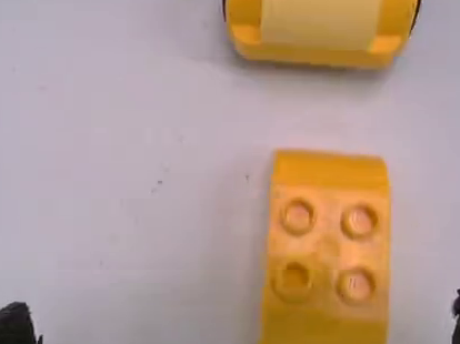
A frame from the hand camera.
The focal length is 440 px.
Prompt: Distance of the yellow block from the gripper fingertips?
Response: roughly 29 millimetres

